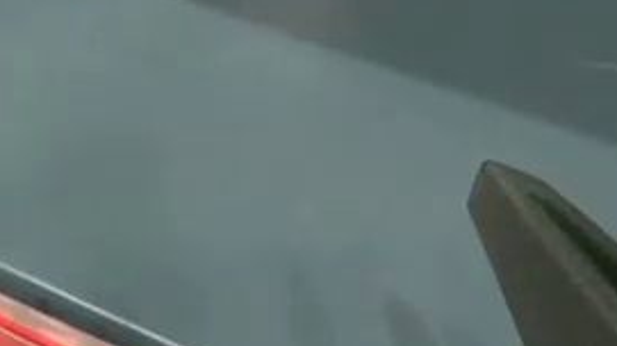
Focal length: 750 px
At what distance from the camera does the surface at x=486, y=103 appear in millimeters? around 323 millimeters
The surface at x=390, y=142 is less than 600 millimeters from camera, true? Reply YES or NO. YES
Is distance camera to the surface at x=167, y=192 smaller than 140 millimeters? Reply YES or NO. NO
How far is the surface at x=328, y=78 from where the picture was taken in millimeters? around 312 millimeters
Need depth of the surface at x=212, y=178 from the camera. Give it in millimeters. around 266 millimeters
Compare the depth of the surface at x=388, y=208 and the surface at x=167, y=292. Which is farther? the surface at x=388, y=208
